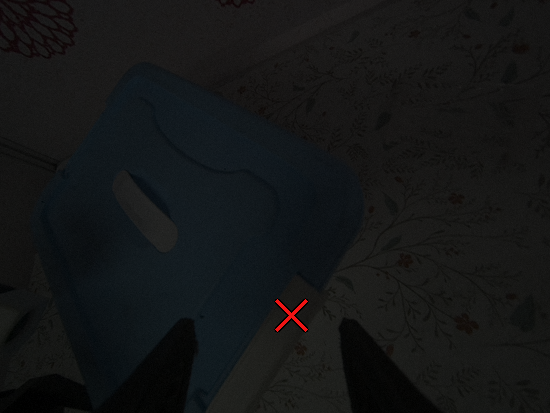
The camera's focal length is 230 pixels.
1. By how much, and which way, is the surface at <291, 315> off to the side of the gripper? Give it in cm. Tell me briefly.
Probably 1.6 cm right.
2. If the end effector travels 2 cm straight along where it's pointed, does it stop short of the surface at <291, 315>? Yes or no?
Yes.
